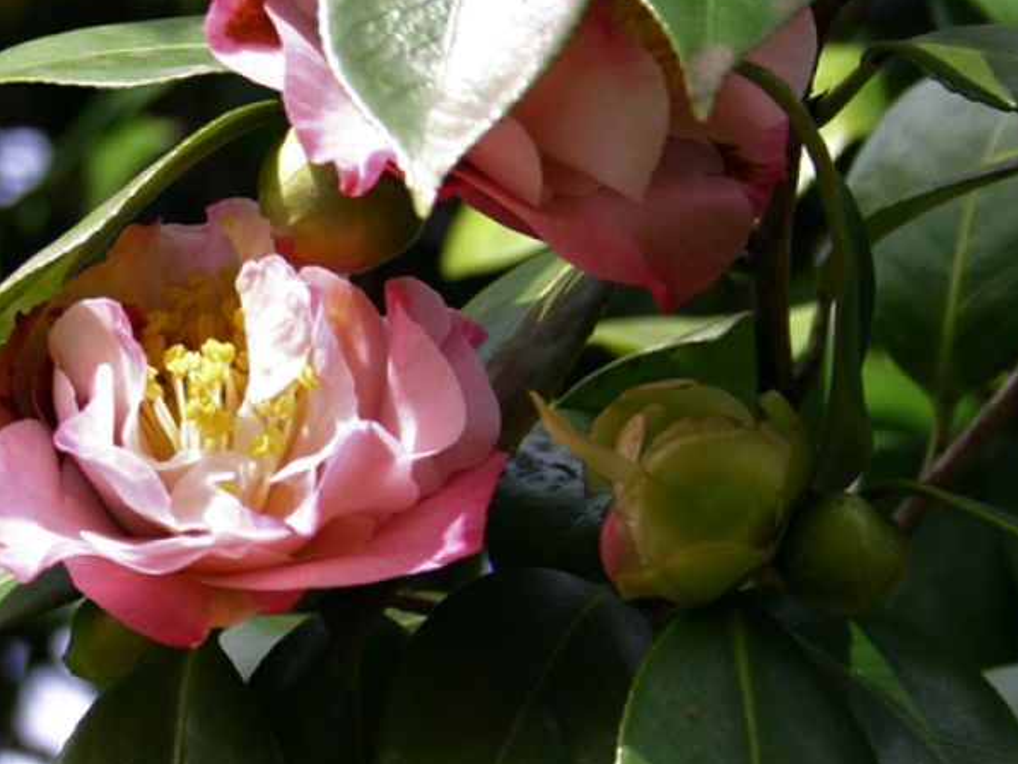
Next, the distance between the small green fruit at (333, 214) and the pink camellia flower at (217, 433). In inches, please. 1.3
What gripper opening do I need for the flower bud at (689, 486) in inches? 1.1
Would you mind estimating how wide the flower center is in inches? 0.9
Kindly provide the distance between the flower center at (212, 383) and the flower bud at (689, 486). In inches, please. 2.7
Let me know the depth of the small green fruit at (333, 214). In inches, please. 18.6
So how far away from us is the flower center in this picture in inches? 18.8
